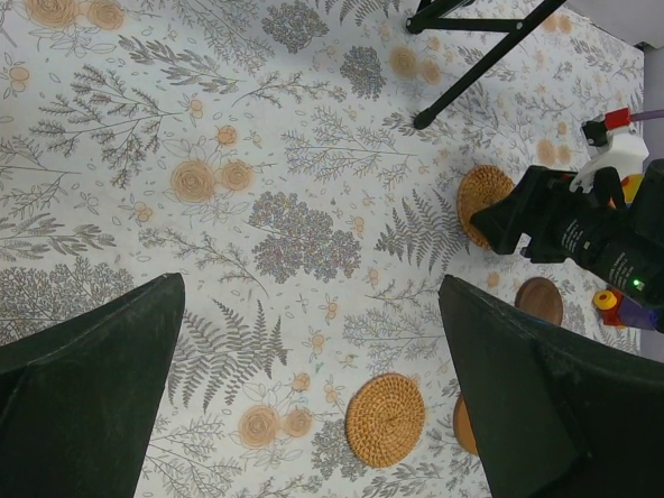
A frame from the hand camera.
Query: Must the jaws be moved left so they line up with the woven rattan coaster at pixel (386, 413)? Format: JSON
Result: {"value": false}
Query: Given the gripper's current pointing direction, how far ahead of the fingertips is the woven rattan coaster at pixel (386, 413)? [meters] Format: JSON
Result: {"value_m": 0.071}
